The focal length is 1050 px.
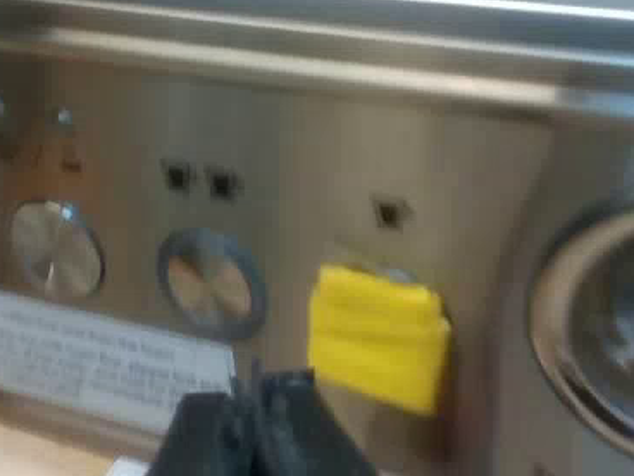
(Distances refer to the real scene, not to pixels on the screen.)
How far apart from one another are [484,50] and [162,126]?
46mm

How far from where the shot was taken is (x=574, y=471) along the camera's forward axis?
15.3 cm

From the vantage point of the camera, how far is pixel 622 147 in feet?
0.419

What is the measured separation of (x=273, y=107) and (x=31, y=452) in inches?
16.89

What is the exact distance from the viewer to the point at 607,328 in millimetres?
141

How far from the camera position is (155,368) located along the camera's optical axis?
6.79 inches

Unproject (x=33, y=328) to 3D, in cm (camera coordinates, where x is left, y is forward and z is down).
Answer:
(4.9, 17.9, 1.6)

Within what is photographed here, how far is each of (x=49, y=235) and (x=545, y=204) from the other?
3.08 inches

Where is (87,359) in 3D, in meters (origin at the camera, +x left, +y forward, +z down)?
(0.039, 0.178, 0.021)

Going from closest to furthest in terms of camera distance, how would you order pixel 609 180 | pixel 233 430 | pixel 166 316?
1. pixel 233 430
2. pixel 609 180
3. pixel 166 316

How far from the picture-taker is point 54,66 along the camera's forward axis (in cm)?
15.1

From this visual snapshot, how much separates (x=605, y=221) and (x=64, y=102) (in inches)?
3.05

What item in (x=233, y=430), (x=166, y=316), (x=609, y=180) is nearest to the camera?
(x=233, y=430)

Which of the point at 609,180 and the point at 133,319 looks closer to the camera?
the point at 609,180

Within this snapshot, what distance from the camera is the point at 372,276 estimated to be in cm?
14.7

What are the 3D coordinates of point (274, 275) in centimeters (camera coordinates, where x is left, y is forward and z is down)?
(0.6, 15.4, 0.5)

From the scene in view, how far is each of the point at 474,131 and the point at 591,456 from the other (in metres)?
0.051

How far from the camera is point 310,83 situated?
0.452 feet

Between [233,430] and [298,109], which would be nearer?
[233,430]

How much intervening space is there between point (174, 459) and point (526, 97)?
0.065m

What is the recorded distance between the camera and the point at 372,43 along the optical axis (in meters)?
0.136

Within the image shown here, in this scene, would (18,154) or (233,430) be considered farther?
(18,154)

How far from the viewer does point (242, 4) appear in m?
0.145
